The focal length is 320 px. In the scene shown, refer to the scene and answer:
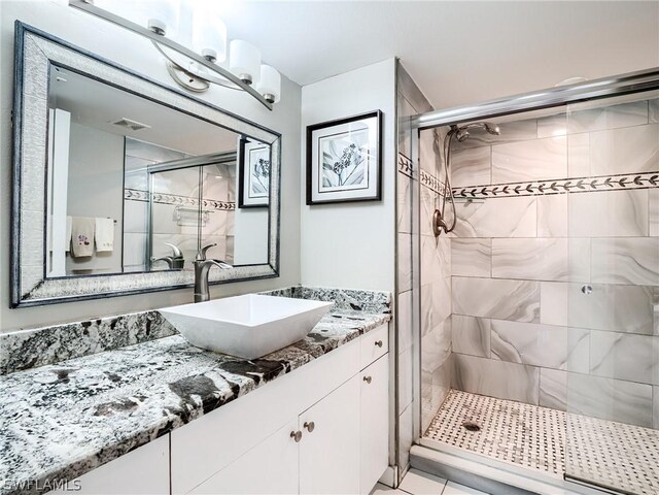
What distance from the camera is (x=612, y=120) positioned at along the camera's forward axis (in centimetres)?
164

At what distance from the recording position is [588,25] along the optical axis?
1403 millimetres

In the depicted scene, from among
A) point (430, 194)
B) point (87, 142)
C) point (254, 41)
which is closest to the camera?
point (87, 142)

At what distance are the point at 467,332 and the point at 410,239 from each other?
132 cm

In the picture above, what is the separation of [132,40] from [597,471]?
2.72m

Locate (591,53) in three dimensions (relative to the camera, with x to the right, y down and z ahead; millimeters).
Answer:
(1312, -972, 1609)

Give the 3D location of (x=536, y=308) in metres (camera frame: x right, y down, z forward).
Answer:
(1.58, 0.47, 2.45)

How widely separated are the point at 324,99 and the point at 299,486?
1826mm

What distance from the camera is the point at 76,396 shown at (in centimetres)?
72

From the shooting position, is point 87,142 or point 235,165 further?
point 235,165

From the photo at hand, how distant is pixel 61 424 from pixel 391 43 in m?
1.80

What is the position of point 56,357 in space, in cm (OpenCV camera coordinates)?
(-78, 31, 92)

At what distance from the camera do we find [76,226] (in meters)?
1.01

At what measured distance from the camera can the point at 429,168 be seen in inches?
89.0

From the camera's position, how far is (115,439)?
0.55 m

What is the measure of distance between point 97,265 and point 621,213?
2.39 meters

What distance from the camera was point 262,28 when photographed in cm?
142

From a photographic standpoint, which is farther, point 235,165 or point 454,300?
point 454,300

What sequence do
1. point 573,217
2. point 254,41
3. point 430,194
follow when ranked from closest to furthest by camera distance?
1. point 254,41
2. point 573,217
3. point 430,194

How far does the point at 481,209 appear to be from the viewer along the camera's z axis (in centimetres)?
263

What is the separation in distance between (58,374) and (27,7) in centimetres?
101

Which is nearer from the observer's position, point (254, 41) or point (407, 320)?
point (254, 41)

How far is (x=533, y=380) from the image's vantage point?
2.44 m
